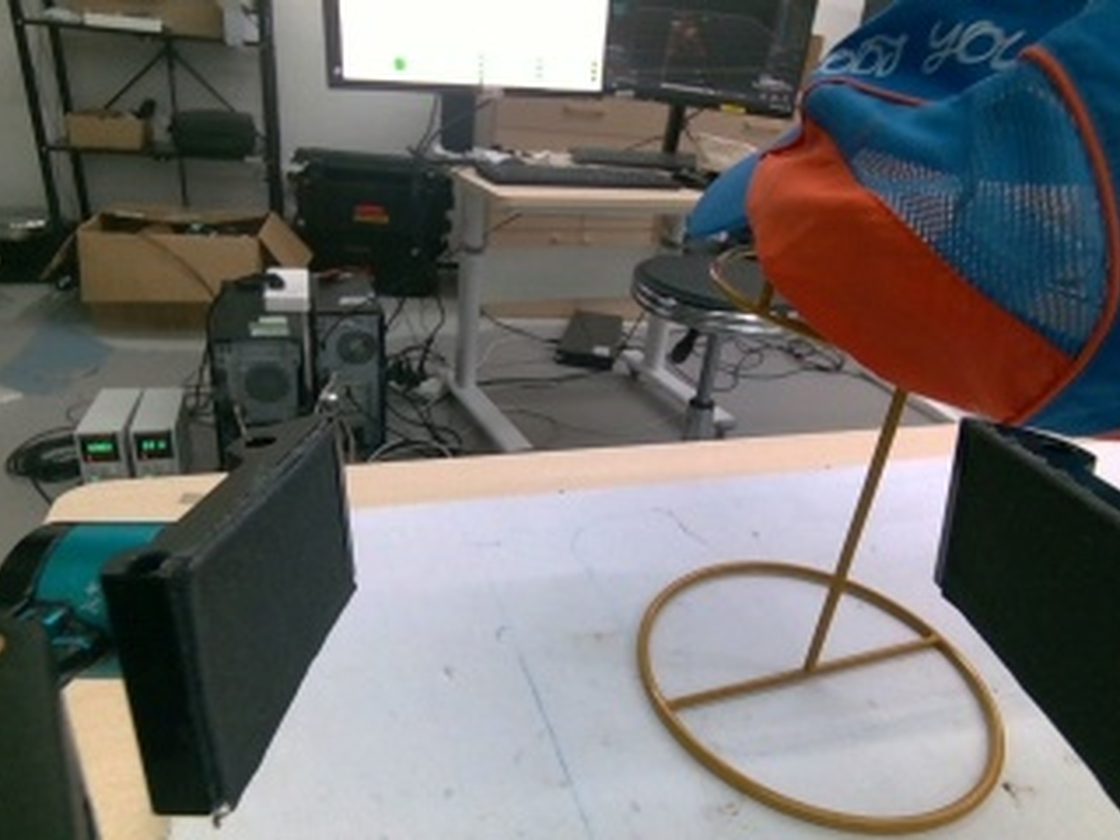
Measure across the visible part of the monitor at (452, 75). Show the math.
Physical span ≈ 59.3 cm
Opposite edges: (330, 75), (600, 75)
Span in the image = 600 - 330 = 270 px
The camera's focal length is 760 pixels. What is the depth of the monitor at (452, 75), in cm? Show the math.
Depth = focal length * physical span / span in the image = 760 * 59.3 / 270 = 166.9 cm
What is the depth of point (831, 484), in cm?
50.6
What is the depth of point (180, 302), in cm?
231.1
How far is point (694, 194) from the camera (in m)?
1.634
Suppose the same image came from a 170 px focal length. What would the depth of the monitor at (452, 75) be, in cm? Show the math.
Depth = focal length * physical span / span in the image = 170 * 59.3 / 270 = 37.3 cm
